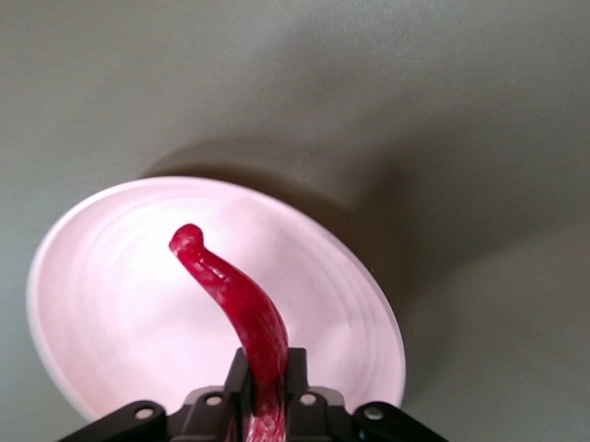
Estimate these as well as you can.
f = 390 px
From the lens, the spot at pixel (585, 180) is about 163 mm away.
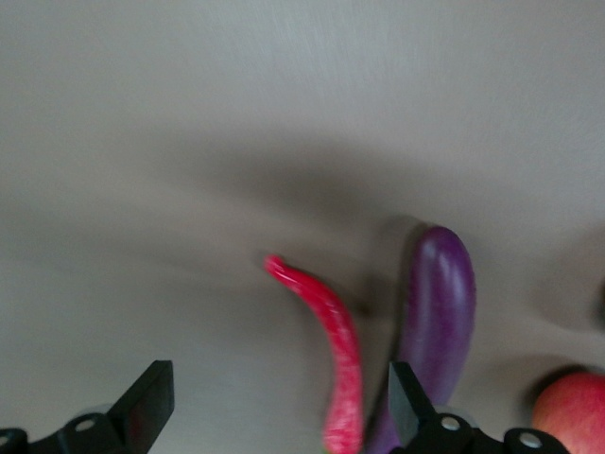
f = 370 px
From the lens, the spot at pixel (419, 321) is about 217 mm away.
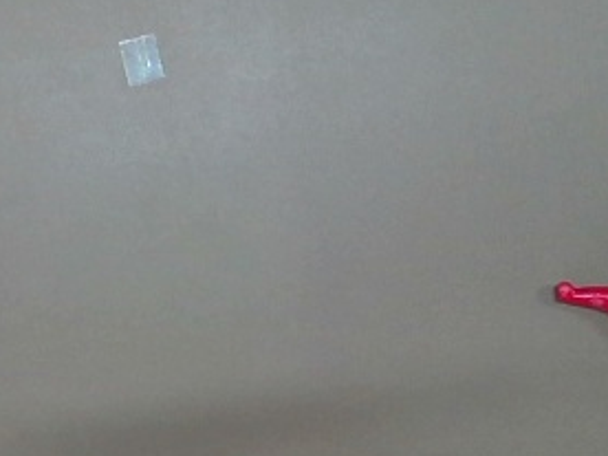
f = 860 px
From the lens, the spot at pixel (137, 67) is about 549 mm away.
